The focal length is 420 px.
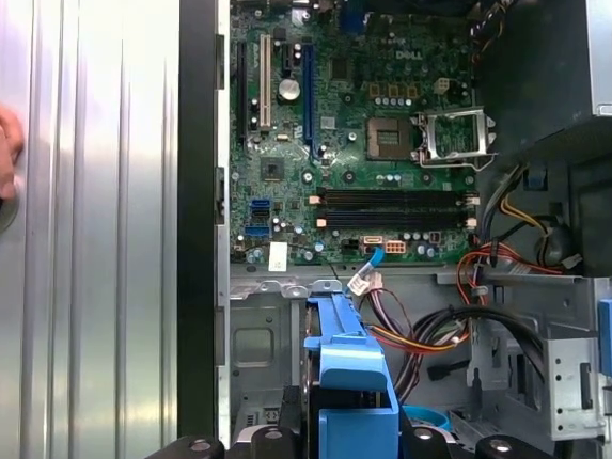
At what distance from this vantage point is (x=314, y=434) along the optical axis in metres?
0.118

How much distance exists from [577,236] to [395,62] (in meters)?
0.250

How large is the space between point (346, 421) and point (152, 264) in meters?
0.317

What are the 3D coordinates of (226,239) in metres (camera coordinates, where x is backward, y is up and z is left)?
(-0.233, -0.006, 0.043)

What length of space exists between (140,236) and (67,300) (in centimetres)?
8.5

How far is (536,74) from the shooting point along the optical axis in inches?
12.90

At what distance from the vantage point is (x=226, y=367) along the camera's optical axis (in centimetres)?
22.7

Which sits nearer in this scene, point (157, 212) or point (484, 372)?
point (484, 372)

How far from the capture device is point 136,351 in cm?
38.2

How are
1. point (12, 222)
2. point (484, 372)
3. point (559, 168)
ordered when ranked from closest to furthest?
point (484, 372) → point (12, 222) → point (559, 168)

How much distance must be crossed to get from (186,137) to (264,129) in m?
0.167

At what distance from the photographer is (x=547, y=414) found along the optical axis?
0.250 metres

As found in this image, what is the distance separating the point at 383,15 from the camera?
1.342 feet

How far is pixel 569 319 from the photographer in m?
0.277

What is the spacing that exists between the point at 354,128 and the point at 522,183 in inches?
7.18

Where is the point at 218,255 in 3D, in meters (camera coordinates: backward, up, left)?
(-0.231, -0.014, 0.048)

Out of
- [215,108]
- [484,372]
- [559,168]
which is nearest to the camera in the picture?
[215,108]

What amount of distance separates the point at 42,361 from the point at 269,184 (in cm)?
25.7

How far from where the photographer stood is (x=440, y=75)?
413 mm

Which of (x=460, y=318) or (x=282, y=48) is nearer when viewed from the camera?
(x=460, y=318)

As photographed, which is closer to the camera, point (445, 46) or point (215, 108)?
point (215, 108)

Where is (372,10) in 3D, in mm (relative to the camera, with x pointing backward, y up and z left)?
(-371, 191, -58)

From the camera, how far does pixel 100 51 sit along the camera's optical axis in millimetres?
402
